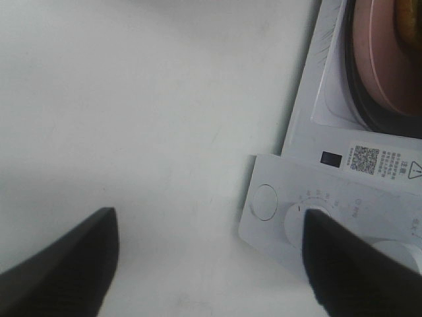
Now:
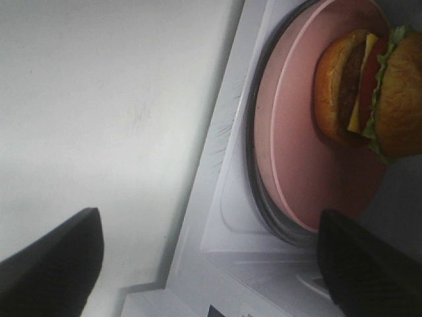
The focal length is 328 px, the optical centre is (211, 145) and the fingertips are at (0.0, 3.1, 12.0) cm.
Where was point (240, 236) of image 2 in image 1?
[338, 119]
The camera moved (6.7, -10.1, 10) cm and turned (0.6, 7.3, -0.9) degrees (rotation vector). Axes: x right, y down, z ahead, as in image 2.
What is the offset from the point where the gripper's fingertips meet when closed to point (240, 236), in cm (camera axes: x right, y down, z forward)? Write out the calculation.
Match in image 1: (338, 119)
Lens distortion: small
Corrected for the turn = (338, 119) rotated by (-0.6, -7.3, 0.9) degrees = (292, 125)
Shift in y = 125 - 236 = -111 px
Pixels from centre = 125 - 145 = -20 px
Depth = (focal length × move down - pixels from centre × move ahead) / shift = (328 × (-10.1) - (-20) × 10) / (-111) = (-3312.8 - (-200)) / (-111) = -3112.8 / (-111) = 28.0 cm
Right of the camera = (x - centre x) × depth / focal length = (240 - 211) × 28.0 / 328 = 2.5 cm
Down from the camera = (y - centre y) × depth / focal length = (236 - 145) × 28.0 / 328 = 7.8 cm
From the fingertips = (right, down, depth) - fingertips = (2.5, 7.8, 28.0) - (0.0, 3.1, 12.0) = (2.5, 4.7, 16.0) cm
Is that point where the fingertips would close? no
